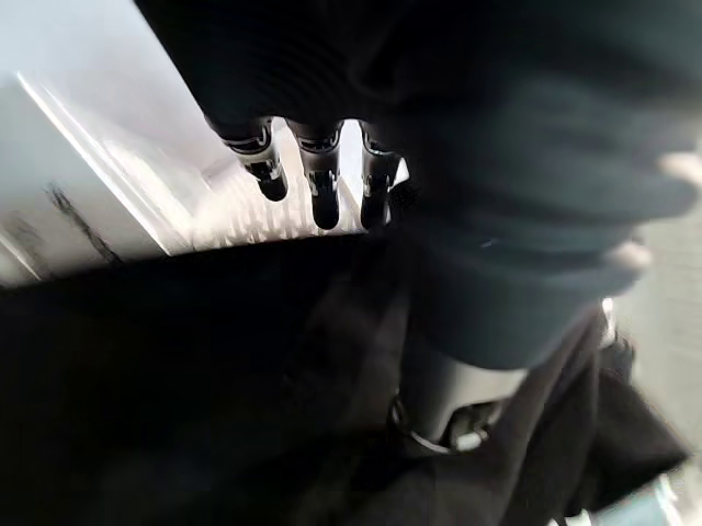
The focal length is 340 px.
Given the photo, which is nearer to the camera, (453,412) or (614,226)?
(614,226)

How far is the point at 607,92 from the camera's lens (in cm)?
4.6

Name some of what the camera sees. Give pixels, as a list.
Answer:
- dark cloth (197, 361)

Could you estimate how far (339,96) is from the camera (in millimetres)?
72

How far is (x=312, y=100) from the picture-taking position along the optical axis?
0.247 feet

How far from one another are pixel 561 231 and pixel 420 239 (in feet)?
0.08

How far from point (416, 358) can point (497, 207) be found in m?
0.04

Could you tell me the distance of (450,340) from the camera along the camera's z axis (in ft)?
0.24

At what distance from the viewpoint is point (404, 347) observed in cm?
9.1

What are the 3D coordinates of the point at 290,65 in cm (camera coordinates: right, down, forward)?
(-1.3, -4.3, 6.7)

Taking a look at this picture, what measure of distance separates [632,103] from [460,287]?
3.6cm

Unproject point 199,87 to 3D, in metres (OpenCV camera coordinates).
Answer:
(-0.038, -0.047, 0.082)

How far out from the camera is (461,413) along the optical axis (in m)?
0.09

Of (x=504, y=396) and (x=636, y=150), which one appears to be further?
(x=504, y=396)

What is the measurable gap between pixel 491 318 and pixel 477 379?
0.02 m

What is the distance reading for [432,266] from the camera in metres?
0.07

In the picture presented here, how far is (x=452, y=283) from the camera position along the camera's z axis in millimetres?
66
